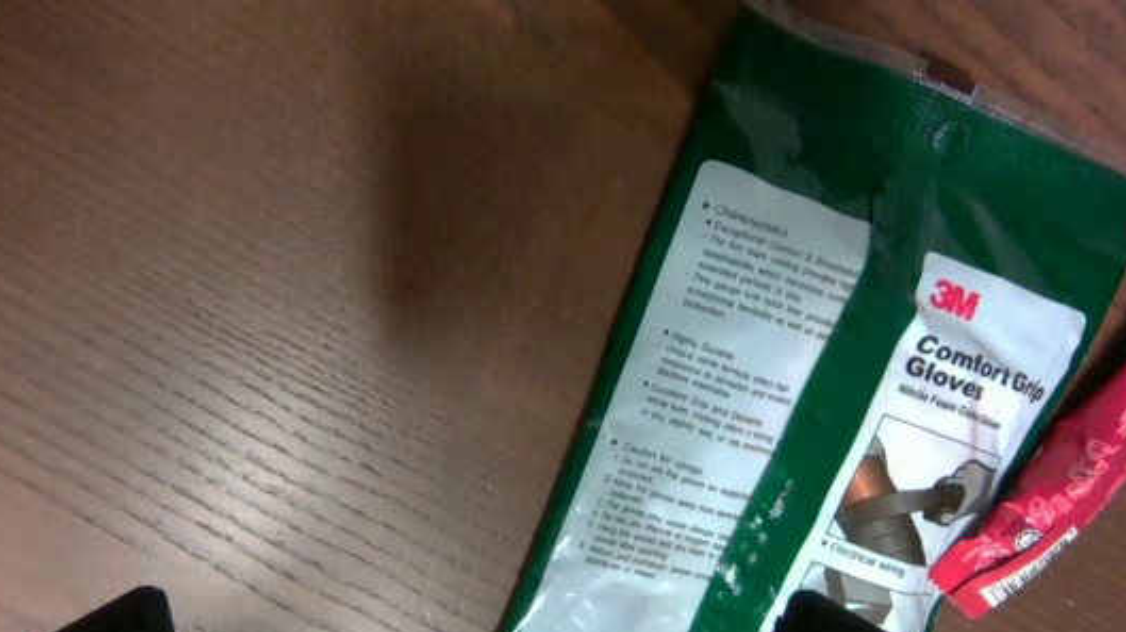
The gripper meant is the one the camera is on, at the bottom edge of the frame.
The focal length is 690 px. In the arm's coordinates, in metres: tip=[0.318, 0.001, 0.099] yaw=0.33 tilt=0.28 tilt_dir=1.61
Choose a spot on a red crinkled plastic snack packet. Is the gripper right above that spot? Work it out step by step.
Red crinkled plastic snack packet: pixel (1086, 460)
Spot straight below the gripper: (436, 429)
Gap right in the image ~ 0.190 m
Gap up in the image ~ -0.007 m
Image right, in the arm's axes = (cos(yaw), sin(yaw)) = (cos(0.33), sin(0.33)) = (0.946, 0.324)
Image up, in the arm's axes = (-sin(yaw), cos(yaw)) = (-0.324, 0.946)
Move = gap right * image right + gap up * image up = 0.190 * (0.946, 0.324) + (-0.007) * (-0.324, 0.946) = (0.182, 0.055) m
Goal = tip + move = (0.318, 0.001) + (0.182, 0.055) = (0.500, 0.056) m
Length of the move = sqrt(0.182**2 + 0.055**2) = 0.190 m
Lined up (within 0.02 m)? 0.190 >= 0.02, so no
